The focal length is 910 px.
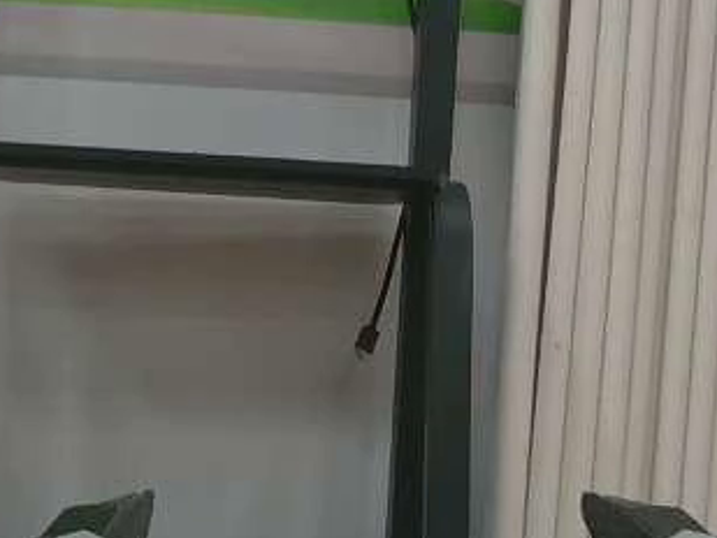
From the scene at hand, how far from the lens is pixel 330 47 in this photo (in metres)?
1.081

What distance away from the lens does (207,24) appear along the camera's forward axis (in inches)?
42.00

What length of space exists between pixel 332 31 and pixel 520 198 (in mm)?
306

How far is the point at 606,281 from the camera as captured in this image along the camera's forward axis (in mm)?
969

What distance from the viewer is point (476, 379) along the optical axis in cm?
108.5

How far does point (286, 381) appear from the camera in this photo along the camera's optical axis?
109.5 centimetres

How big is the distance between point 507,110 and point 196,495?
598mm

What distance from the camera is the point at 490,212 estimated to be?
109.6 cm

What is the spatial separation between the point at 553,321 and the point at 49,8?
0.675 meters

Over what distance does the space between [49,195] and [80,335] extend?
169 mm

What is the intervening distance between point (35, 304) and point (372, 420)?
0.427 metres

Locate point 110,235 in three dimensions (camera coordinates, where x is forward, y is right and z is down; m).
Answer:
(1.068, -0.295, -0.040)

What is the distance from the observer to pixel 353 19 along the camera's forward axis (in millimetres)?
1082

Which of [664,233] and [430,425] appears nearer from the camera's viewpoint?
[430,425]

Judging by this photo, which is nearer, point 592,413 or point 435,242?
point 435,242

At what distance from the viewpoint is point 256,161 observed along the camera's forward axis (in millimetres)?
780

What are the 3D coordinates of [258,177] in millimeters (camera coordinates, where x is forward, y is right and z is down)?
(792, -88, -79)

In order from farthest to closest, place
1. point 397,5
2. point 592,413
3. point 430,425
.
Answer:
1. point 397,5
2. point 592,413
3. point 430,425

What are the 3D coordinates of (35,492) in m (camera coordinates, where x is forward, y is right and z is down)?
(1.072, -0.390, 0.271)

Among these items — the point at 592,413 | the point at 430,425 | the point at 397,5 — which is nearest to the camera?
the point at 430,425

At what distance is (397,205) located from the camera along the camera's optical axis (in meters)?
1.095

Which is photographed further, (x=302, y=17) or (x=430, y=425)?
(x=302, y=17)

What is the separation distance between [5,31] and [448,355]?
0.644 m
